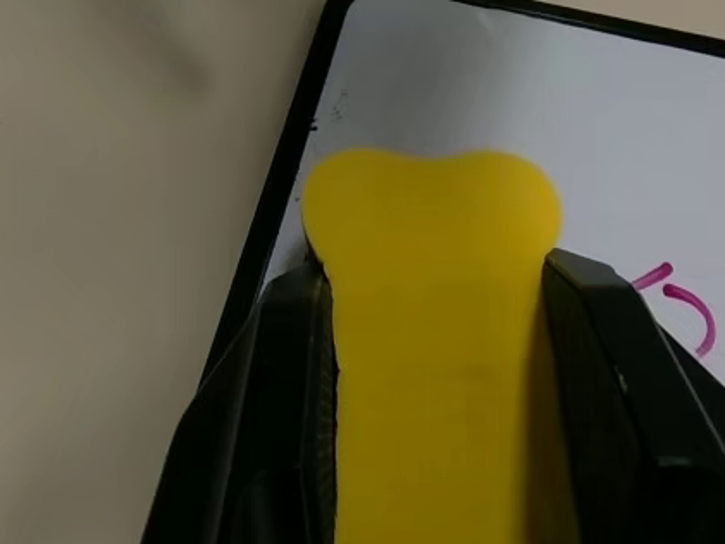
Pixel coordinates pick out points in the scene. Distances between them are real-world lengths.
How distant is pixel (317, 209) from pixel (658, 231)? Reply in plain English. Looks like 5.8 cm.
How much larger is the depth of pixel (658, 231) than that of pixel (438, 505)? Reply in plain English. 2.7 cm more distance.
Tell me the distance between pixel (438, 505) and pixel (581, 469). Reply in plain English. That's roughly 1.8 cm.
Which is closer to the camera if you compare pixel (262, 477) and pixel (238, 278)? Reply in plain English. Pretty sure it's pixel (262, 477).
